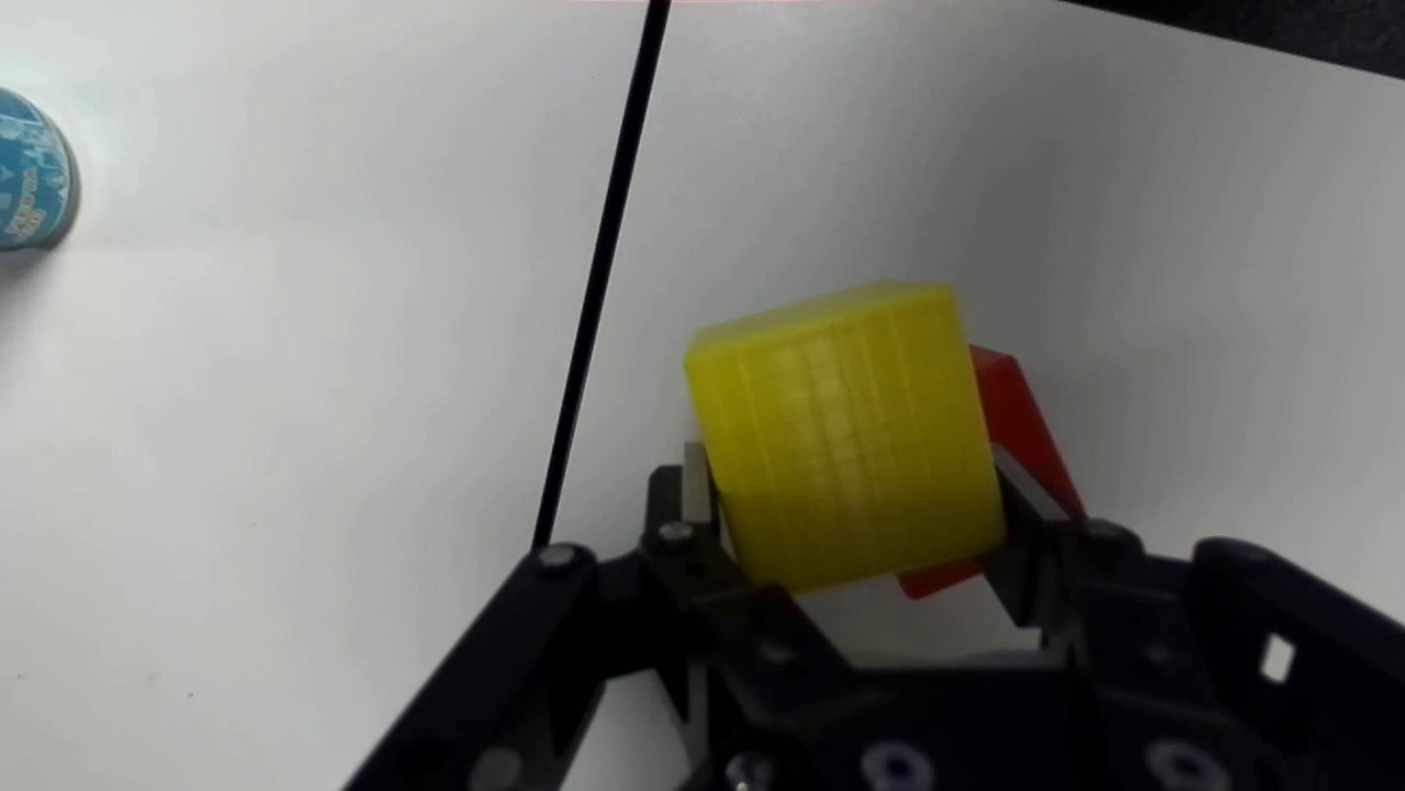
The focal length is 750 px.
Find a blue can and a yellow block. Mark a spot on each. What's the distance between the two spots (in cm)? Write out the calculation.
Blue can: pixel (32, 169), depth ≈ 28.5 cm
Yellow block: pixel (840, 418), depth ≈ 14.2 cm
Gap in the image plane ≈ 29.1 cm
Depth gap = 28.5 - 14.2 = 14.3 cm
Total distance = sqrt(gap in the image plane^2 + depth gap^2) = sqrt(29.1^2 + 14.3^2) = 32.4 cm
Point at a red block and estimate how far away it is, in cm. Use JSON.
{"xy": [1021, 429], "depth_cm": 18.6}
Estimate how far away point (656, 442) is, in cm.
29.8
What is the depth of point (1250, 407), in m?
0.274
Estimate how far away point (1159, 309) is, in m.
0.272
